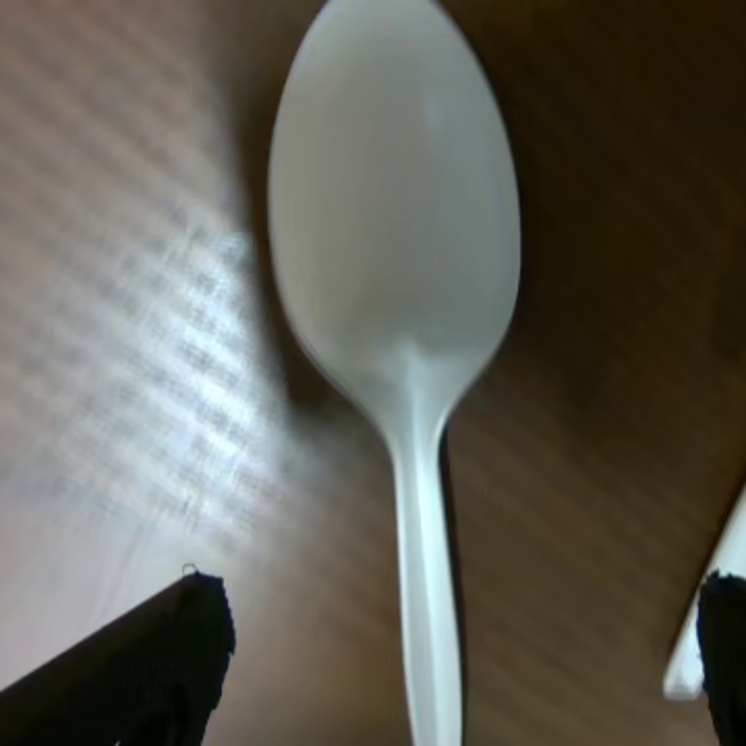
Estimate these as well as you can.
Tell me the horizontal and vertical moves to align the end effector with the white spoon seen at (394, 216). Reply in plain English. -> Adjust 9 millimeters to the left and 48 millimeters up.
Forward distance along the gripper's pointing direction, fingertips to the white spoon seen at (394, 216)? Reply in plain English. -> Roughly 33 millimeters.
